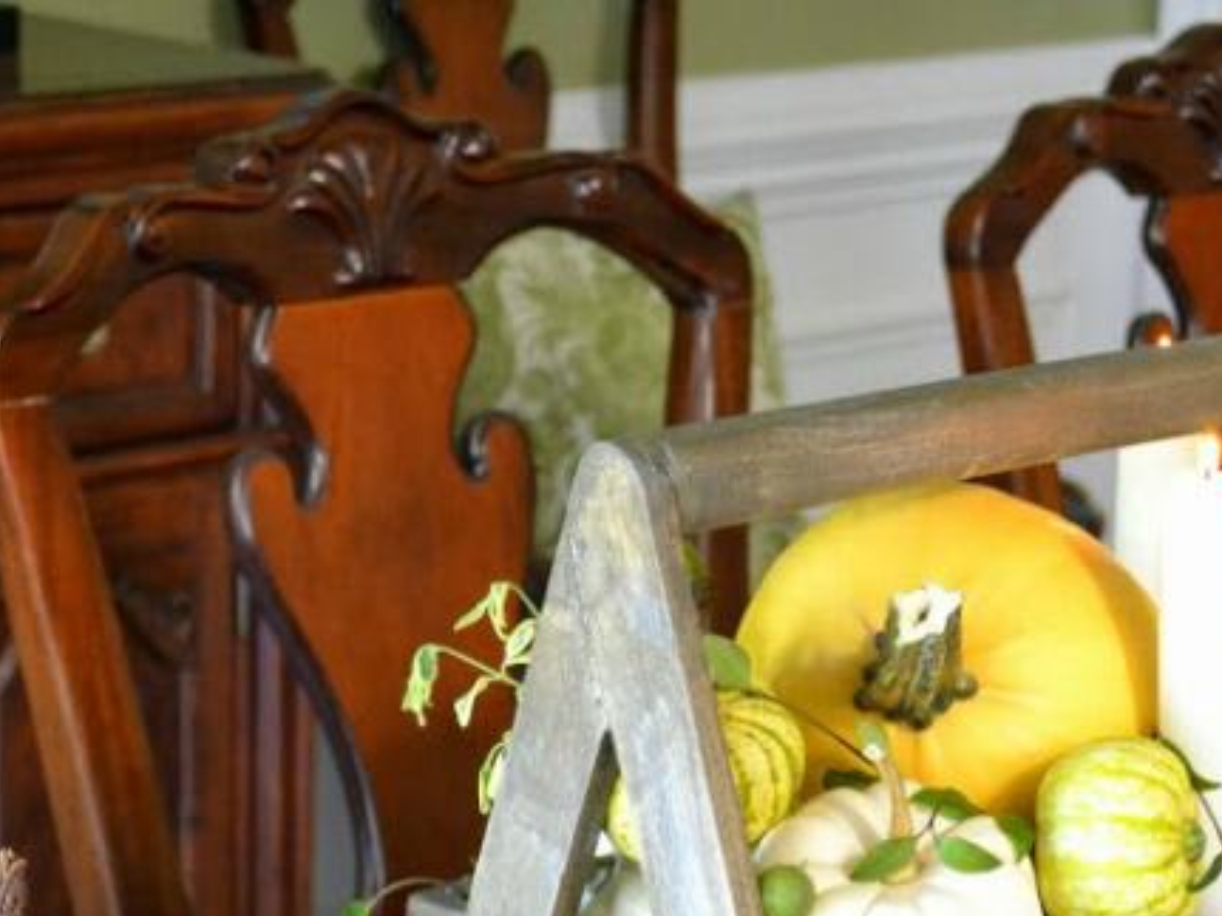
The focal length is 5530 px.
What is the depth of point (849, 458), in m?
2.516
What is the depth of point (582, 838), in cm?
253.8
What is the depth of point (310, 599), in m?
3.512
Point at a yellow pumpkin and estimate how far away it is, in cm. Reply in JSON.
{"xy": [956, 639], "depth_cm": 265.3}
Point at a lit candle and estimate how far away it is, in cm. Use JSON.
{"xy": [1212, 653], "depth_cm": 264.5}
